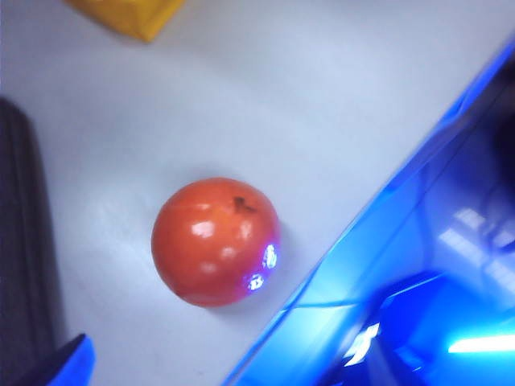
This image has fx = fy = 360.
Is the orange left or right of the gripper, and by how much? Answer: Should be 1.7 cm to the left.
Is the bag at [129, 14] left or right of the gripper, and by how much? Answer: Should be 10.0 cm to the left.
What is the up/down distance the TCP must travel in the tool frame to align with the bag? Answer: Just 6.2 cm up.
How far in the gripper's pointing direction does the bag lie beyond the fingertips? Answer: I'd say 25.9 cm.
